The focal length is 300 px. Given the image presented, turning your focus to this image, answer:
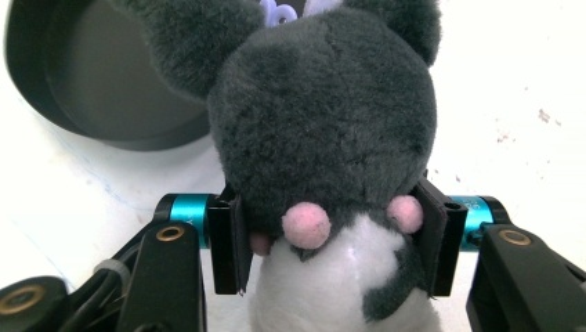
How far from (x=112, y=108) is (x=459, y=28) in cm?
24.3

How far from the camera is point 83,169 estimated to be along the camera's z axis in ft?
0.630

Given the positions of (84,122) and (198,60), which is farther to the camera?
(84,122)

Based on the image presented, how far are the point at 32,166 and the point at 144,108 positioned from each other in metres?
0.081

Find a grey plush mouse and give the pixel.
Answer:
[325, 139]

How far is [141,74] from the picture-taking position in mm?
201

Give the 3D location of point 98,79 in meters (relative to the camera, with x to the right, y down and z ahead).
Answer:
(-0.131, -0.058, 0.200)

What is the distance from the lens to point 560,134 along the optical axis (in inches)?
7.65

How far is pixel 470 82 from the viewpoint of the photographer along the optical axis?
0.201 m

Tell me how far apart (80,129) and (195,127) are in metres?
0.080

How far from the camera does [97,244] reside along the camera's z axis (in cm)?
18.4

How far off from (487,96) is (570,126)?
0.184 ft

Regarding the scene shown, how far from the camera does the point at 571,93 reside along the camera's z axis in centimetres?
19.9

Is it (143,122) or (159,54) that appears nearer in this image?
(159,54)

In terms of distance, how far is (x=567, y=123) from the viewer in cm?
19.6

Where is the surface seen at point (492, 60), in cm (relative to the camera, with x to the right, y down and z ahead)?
(13.7, -7.3, 20.4)

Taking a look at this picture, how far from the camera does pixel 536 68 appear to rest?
20.3 centimetres
